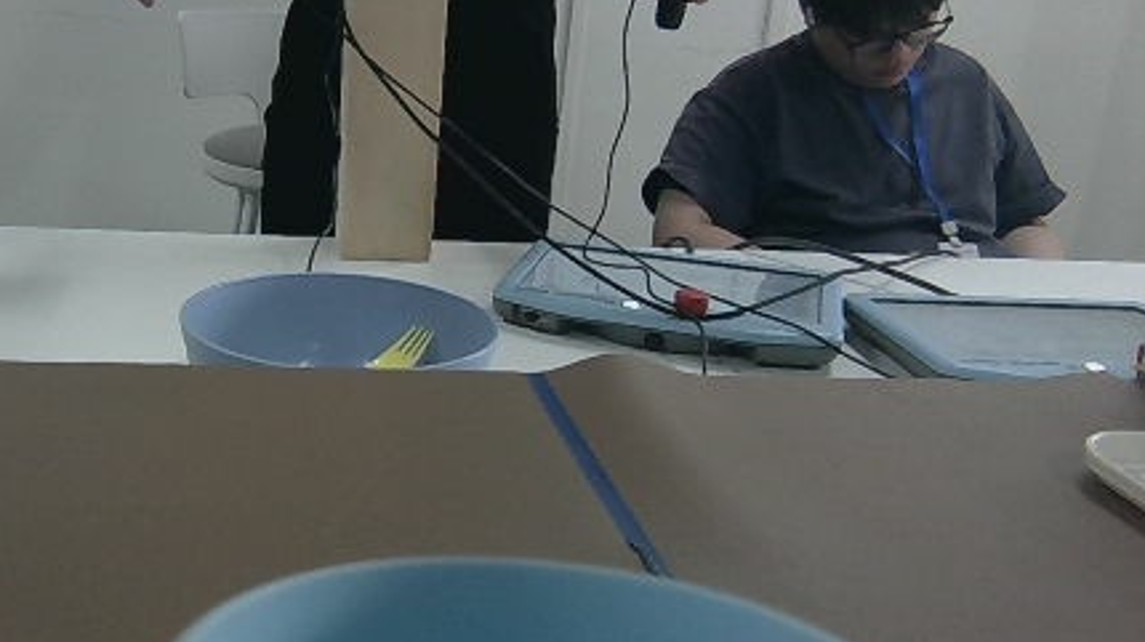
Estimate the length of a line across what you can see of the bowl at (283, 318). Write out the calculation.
Real size ≈ 19.5 cm
Opposite edges: (182, 317), (496, 323)
Size in pixels = √((496 − 182)² + (323 − 317)²) = 314 px
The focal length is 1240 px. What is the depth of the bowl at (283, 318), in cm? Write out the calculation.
Distance from the camera = focal length × real size / size in pixels = 1240 × 19.5 / 314 = 77.0 cm
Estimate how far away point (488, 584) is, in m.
0.190
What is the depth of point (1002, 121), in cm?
173.8
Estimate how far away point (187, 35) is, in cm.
198.3
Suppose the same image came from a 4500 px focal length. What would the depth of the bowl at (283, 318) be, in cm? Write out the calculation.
Distance from the camera = focal length × real size / size in pixels = 4500 × 19.5 / 314 = 279.5 cm
